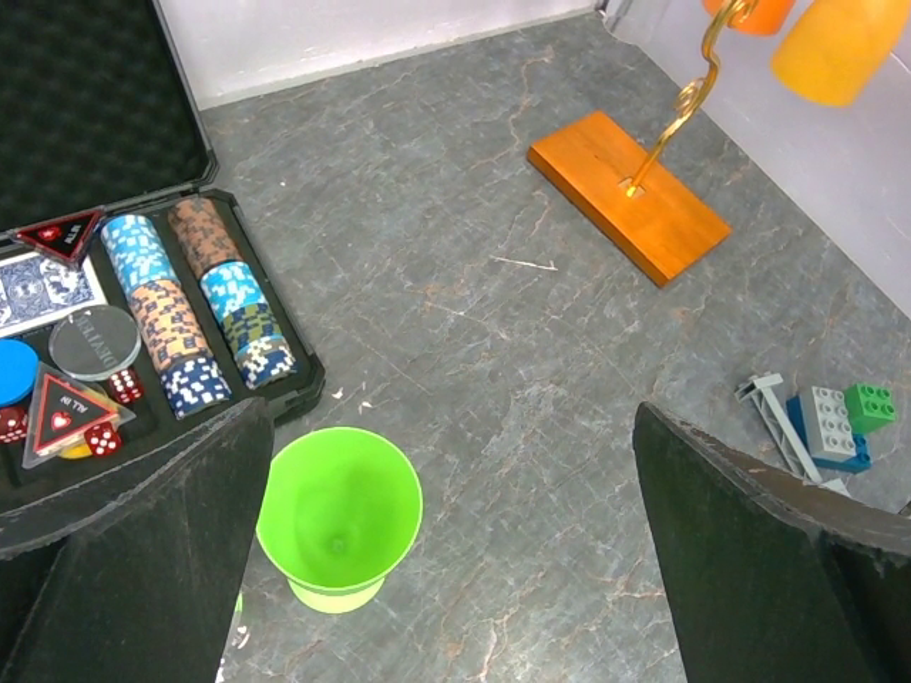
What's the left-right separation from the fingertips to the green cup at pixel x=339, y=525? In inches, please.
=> 2.9 in left
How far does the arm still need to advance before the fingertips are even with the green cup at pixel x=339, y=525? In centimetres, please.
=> 7.2 cm
